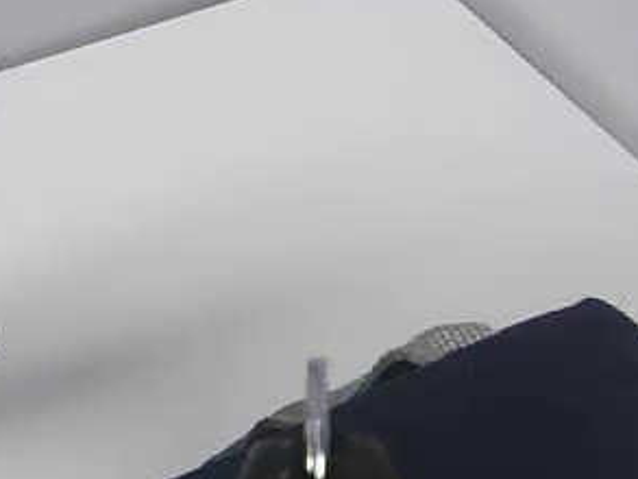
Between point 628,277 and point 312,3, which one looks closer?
point 628,277

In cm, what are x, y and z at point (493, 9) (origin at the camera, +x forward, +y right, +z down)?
(75.9, 12.2, -16.1)

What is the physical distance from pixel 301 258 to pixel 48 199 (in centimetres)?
16.6

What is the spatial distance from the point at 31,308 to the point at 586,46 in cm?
36.1

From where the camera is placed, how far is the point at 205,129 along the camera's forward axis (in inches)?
26.65

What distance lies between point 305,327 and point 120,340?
0.312 ft

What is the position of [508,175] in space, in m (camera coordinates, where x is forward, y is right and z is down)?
(0.614, 0.109, -0.037)

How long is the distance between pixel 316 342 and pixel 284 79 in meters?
0.243

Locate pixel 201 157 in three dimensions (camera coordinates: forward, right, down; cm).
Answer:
(65.6, -7.2, -5.0)

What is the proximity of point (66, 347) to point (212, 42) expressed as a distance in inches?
11.44

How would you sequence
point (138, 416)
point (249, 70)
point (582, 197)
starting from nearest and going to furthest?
point (138, 416), point (582, 197), point (249, 70)

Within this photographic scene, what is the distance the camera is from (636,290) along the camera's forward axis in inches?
21.04

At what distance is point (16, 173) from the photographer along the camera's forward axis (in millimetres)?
662

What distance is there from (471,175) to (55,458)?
0.281 meters

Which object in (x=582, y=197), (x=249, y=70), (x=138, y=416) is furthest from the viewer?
(x=249, y=70)

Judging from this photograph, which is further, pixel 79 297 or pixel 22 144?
pixel 22 144

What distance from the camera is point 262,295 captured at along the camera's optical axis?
56.0 centimetres

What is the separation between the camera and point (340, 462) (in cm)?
10.7

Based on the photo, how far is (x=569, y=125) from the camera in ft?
2.112

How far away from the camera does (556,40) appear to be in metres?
0.686

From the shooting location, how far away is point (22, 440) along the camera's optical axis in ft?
1.641

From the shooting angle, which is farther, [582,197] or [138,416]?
[582,197]

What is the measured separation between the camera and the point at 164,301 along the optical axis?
0.563 metres
